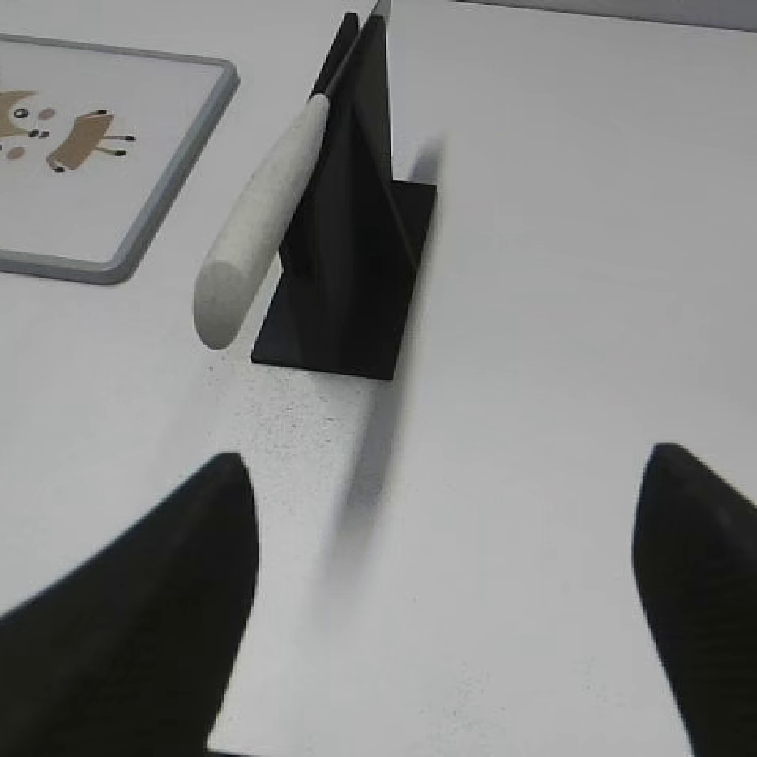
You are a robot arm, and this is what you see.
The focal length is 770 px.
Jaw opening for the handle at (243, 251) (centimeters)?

Approx. 2.0 centimeters.

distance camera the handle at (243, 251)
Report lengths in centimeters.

Approx. 26.4 centimeters.

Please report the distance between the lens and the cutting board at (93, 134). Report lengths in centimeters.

Approx. 51.8 centimeters.

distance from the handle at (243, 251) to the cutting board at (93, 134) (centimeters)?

Approx. 32.4 centimeters.

